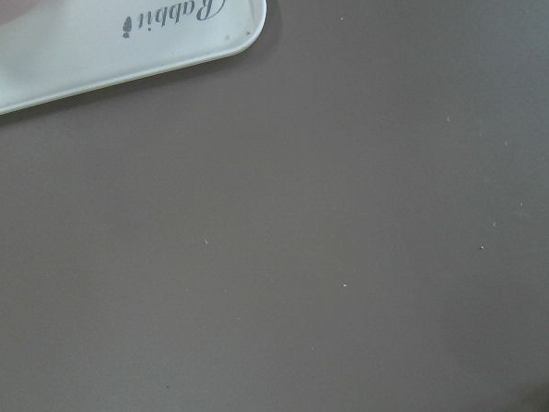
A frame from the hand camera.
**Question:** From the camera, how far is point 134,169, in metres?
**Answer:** 0.346 m from the camera.

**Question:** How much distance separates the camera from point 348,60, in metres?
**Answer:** About 0.331 m from the camera.

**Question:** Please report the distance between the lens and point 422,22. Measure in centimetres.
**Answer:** It's about 32.7 cm away.

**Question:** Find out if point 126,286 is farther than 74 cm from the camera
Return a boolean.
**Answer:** false

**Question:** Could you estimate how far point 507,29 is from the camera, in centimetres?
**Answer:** Its depth is about 32.2 cm.

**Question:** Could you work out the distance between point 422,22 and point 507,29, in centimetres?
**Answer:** Looks like 6.4 cm.

